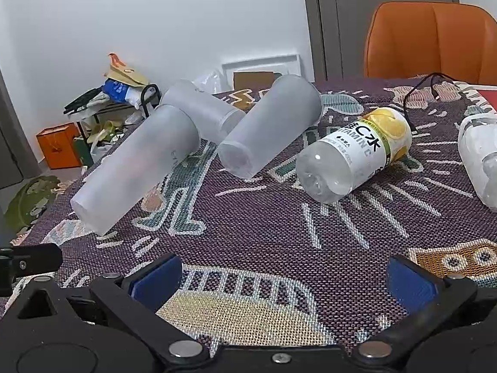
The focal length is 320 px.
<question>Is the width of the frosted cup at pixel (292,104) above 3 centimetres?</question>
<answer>Yes</answer>
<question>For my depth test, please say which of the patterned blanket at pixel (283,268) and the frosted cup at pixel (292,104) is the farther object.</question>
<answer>The frosted cup</answer>
